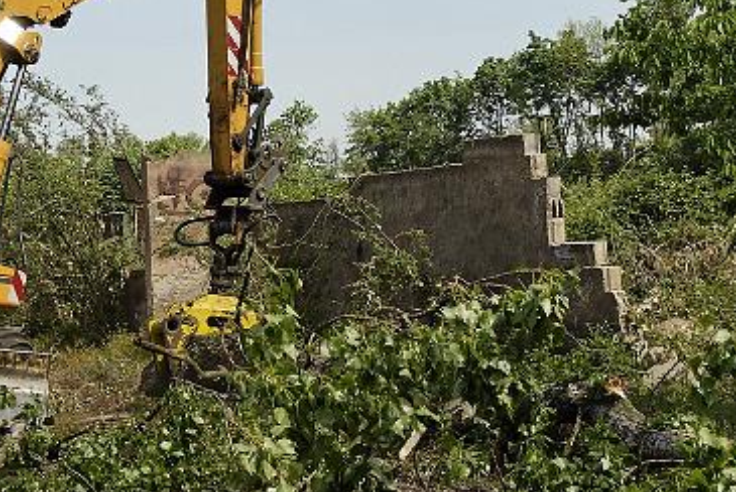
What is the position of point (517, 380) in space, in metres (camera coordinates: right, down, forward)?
(0.53, 0.48, 4.93)

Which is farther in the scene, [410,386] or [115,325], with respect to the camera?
[115,325]

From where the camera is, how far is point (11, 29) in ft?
31.7

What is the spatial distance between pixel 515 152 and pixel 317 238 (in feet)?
9.67

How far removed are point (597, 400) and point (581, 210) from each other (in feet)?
25.7

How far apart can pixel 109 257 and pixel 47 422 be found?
21.4 feet

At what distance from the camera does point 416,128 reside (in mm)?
39683

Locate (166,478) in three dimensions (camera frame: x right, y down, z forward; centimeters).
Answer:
(-113, 131, 758)

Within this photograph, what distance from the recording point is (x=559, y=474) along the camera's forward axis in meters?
5.35

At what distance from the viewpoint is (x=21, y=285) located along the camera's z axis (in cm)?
953

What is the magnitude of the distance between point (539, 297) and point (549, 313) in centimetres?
7

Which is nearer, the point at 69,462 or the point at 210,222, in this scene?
the point at 69,462

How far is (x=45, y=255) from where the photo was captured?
15173mm

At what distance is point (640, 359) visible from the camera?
995 centimetres

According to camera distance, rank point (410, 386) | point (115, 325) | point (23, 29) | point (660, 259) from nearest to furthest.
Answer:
point (410, 386)
point (23, 29)
point (660, 259)
point (115, 325)

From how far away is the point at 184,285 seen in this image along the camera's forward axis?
14.1 m

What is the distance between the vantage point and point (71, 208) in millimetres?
15177

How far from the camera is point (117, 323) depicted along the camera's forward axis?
14.8m

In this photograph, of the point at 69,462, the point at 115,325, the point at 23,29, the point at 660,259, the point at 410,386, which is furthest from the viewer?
the point at 115,325

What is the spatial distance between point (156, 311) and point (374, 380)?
9366 mm

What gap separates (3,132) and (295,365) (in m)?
5.69

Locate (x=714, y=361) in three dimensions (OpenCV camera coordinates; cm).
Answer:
(117, 39, 476)

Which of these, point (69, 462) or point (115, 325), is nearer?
point (69, 462)
